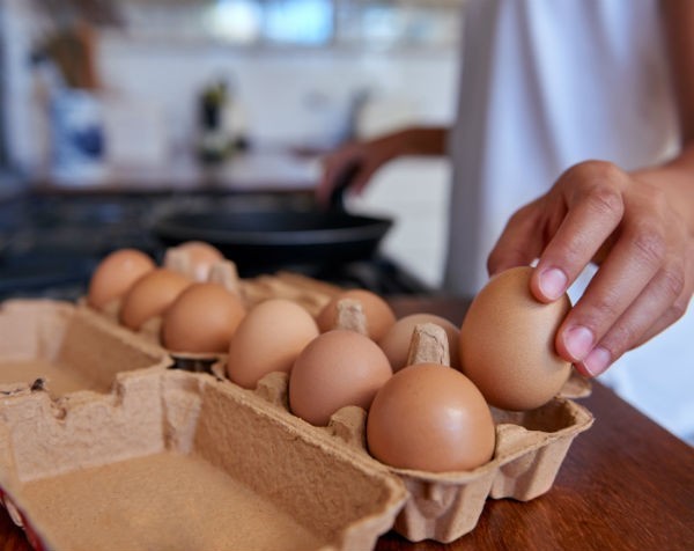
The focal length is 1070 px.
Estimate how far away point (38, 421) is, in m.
0.429
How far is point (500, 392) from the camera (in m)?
0.431
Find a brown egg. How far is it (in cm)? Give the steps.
Pixel: (514, 343)
Endpoints: (504, 271), (522, 410)
Apparent span = sqrt((522 - 504)**2 + (410 - 271)**2) = 140 px
Physical span ~ 5.6 cm
Depth = focal length * physical span / apparent span = 1070 * 5.6 / 140 = 42.8 cm
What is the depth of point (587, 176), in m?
0.472
